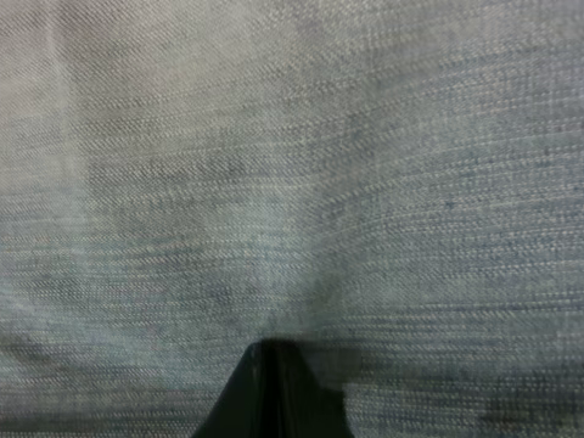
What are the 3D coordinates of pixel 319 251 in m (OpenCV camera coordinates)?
(0.006, 0.007, 0.089)

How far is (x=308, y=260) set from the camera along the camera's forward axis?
0.090 m

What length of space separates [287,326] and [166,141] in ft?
0.170

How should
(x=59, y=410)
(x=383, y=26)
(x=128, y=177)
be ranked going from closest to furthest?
(x=383, y=26) → (x=128, y=177) → (x=59, y=410)

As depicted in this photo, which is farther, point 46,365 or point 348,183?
point 46,365

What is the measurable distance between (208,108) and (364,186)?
38 mm

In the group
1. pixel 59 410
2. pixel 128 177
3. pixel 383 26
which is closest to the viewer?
pixel 383 26

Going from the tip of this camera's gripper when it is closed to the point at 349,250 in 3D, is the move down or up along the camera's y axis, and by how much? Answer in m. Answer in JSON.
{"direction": "up", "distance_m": 0.028}

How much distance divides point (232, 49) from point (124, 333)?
0.077 metres

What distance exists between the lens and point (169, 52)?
0.278 ft

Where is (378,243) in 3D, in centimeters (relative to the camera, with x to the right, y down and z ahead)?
(1.9, 0.5, 8.5)

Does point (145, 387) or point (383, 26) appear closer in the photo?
point (383, 26)

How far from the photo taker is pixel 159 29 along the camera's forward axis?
84 mm

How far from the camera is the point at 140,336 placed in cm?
10.3

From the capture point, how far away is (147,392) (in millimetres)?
106

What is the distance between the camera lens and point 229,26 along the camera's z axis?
81mm

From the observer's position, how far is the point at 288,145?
0.276 feet

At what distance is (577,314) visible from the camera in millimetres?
79

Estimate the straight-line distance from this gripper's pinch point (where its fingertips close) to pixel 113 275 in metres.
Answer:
0.049

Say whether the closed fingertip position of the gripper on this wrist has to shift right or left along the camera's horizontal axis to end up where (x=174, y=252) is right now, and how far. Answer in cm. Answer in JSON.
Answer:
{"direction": "left", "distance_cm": 2.6}

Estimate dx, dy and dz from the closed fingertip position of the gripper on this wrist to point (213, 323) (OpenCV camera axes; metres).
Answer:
(-0.017, -0.008, 0.004)

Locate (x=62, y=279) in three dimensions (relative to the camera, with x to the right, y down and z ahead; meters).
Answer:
(-0.063, 0.017, 0.107)

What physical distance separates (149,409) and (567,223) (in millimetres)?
110

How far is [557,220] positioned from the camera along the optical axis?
0.076 meters

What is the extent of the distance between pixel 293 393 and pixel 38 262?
0.274 feet

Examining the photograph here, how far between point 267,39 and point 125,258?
6.4 cm

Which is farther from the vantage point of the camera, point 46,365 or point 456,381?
point 46,365
